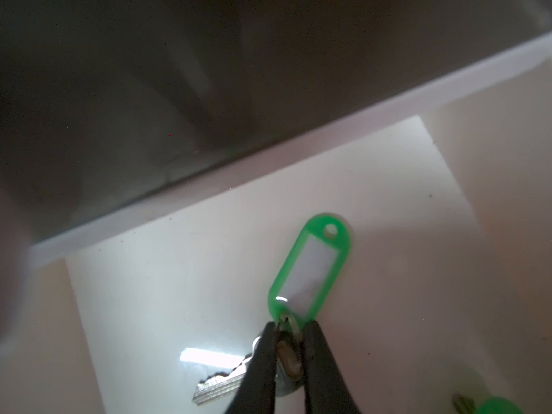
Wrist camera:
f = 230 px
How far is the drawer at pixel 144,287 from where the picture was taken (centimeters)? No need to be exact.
11 cm
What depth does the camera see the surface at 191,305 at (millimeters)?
113 mm
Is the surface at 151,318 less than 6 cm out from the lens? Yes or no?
no
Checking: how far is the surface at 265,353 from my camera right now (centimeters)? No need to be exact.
8 cm
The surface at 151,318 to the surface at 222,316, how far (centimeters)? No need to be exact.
3 cm
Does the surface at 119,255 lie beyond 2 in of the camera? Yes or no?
yes
